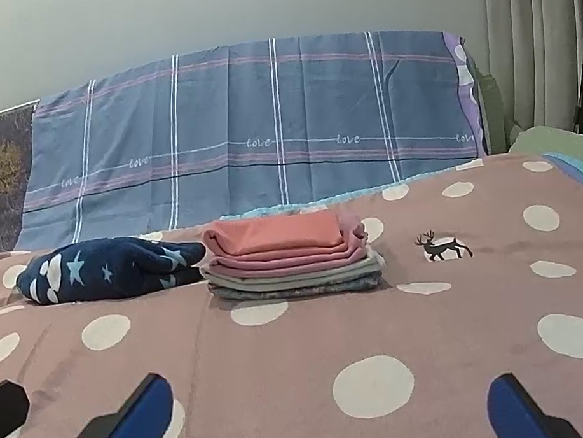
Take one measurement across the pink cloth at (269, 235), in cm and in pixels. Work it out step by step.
True size ≈ 17.8 cm
Endpoints: (205, 242), (342, 229)
Size in the image = √((342 - 205)² + (242 - 229)²) = 138 px
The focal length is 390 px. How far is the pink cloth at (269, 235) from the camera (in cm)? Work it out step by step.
Distance = focal length × true size / size in the image = 390 × 17.8 / 138 = 50.3 cm
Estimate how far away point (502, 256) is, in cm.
54.2
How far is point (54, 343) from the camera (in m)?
0.407
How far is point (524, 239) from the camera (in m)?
0.572
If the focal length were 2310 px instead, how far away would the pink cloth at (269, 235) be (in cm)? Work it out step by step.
Distance = focal length × true size / size in the image = 2310 × 17.8 / 138 = 298.0 cm
